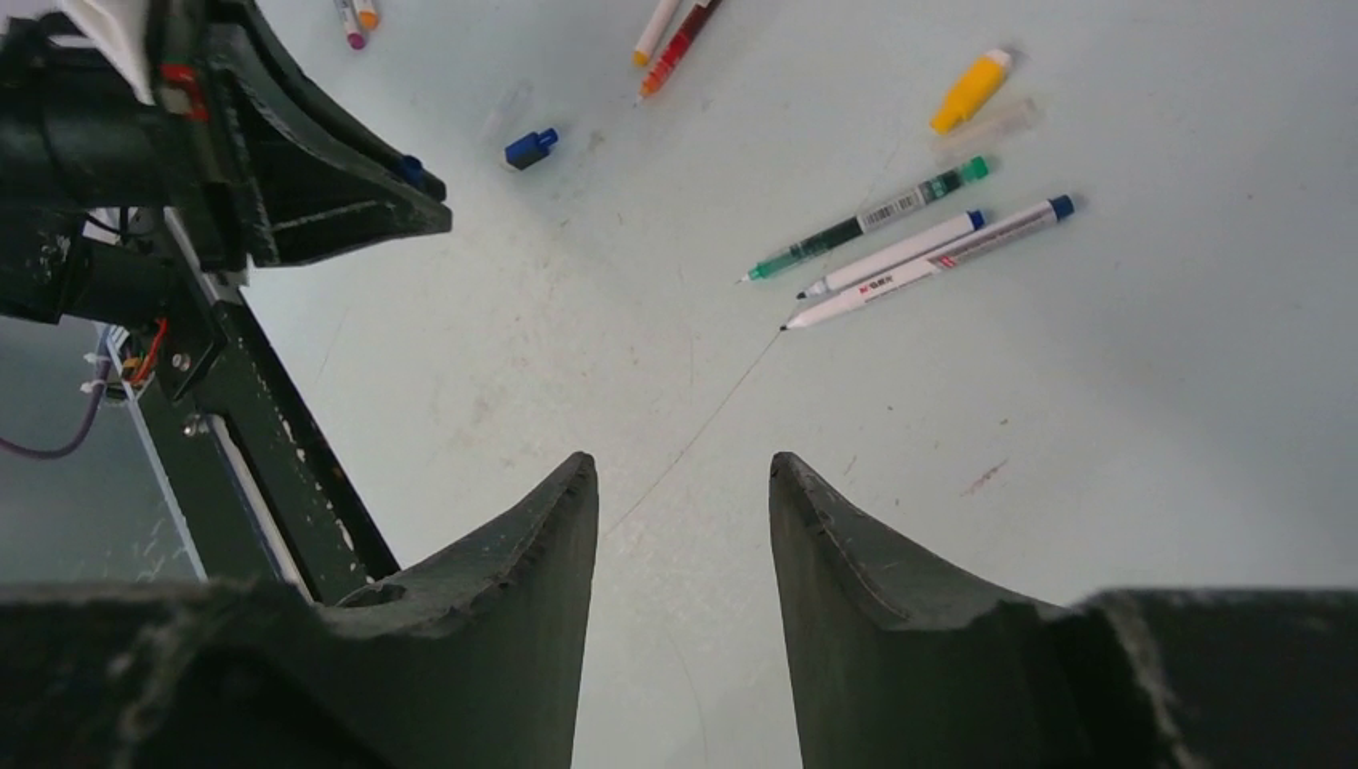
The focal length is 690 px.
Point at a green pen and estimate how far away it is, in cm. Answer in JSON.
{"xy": [892, 209], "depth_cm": 31.3}
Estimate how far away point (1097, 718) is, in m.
0.034
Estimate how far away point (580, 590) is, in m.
0.125
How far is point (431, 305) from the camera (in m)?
0.441
